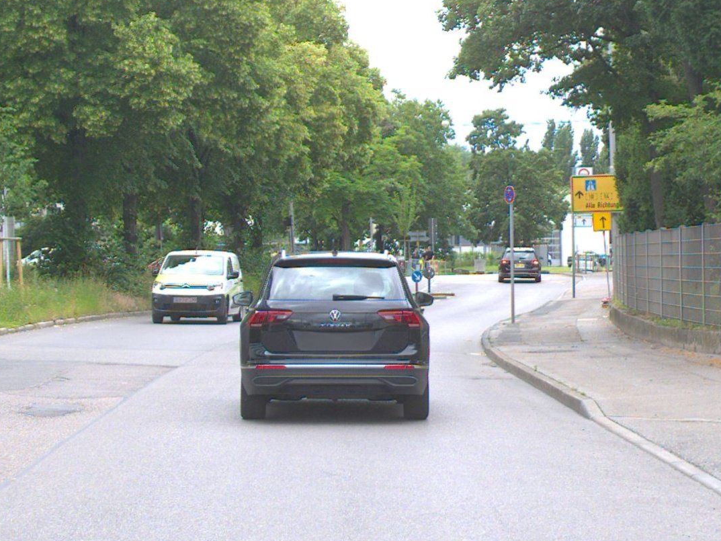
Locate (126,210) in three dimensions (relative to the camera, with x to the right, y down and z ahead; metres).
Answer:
(-7.91, -2.00, 77.92)

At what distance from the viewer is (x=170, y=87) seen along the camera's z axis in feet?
196

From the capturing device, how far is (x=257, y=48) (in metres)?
62.4

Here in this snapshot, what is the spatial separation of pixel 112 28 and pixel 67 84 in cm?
192

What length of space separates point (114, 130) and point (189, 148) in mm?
13017

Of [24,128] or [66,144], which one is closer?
[24,128]

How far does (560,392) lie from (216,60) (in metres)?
37.4

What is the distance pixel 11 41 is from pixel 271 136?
8449mm

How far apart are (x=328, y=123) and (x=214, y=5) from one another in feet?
51.8

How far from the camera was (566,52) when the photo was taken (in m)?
48.4

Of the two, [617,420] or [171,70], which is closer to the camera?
[617,420]

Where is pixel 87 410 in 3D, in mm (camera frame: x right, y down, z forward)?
(-2953, 1501, 24940)

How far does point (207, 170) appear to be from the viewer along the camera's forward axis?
76993 millimetres

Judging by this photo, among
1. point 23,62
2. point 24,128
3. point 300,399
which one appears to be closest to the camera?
point 300,399

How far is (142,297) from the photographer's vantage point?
6113 centimetres

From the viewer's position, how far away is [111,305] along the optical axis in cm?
5686

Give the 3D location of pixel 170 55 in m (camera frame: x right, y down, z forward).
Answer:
(-4.91, -5.52, 59.49)

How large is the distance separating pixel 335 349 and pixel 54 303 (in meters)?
31.6

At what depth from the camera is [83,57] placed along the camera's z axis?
6090 cm

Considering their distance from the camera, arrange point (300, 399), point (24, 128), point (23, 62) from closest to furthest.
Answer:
point (300, 399), point (24, 128), point (23, 62)

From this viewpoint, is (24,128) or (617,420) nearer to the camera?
(617,420)

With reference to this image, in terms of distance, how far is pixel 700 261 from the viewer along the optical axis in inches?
1404

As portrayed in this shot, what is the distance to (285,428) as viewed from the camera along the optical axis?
70.8 ft
